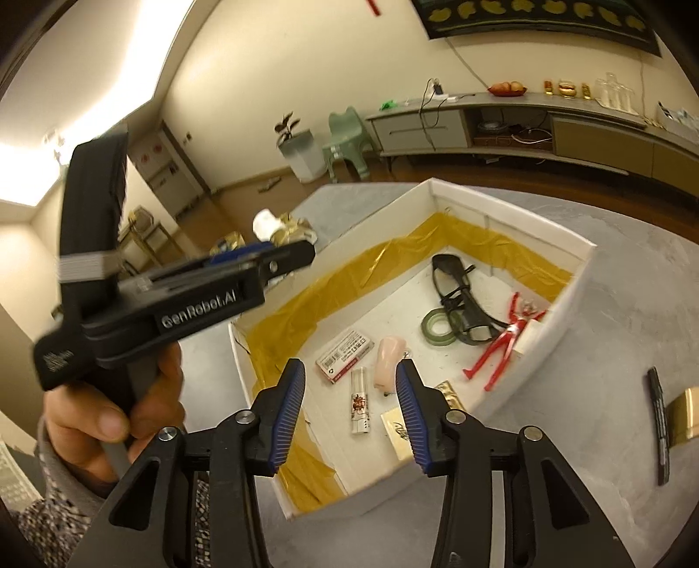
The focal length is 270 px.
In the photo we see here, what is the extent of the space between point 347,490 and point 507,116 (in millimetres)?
1819

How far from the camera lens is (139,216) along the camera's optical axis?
2852 millimetres

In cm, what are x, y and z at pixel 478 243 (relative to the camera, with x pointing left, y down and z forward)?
(-15.8, -6.5, 29.8)

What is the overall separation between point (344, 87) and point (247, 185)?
2.30 m

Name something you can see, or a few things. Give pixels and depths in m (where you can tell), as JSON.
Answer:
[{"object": "white barcode packet", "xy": [345, 350], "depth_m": 0.325}, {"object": "small white tube", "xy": [360, 402], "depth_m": 0.278}, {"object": "green tape roll", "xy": [439, 326], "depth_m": 0.304}, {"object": "black pen", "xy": [659, 426]}, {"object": "white box", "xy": [502, 209], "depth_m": 0.224}]

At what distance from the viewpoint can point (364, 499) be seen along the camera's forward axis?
0.473 ft

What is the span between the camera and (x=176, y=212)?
172.76 inches

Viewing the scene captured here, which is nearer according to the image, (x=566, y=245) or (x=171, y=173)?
(x=566, y=245)

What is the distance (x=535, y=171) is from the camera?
3.661 ft

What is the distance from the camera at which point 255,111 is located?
2301 mm

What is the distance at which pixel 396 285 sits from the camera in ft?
1.21

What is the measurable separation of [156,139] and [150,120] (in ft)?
1.68

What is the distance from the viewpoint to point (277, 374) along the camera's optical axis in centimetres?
31.0

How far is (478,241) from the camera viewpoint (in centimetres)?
29.8

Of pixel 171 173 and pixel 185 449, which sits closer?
pixel 185 449

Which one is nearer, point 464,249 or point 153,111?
point 464,249

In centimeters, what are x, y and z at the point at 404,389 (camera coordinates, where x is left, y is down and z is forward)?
(-2.3, 3.8, 10.3)

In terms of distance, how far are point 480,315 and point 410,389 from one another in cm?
20.1
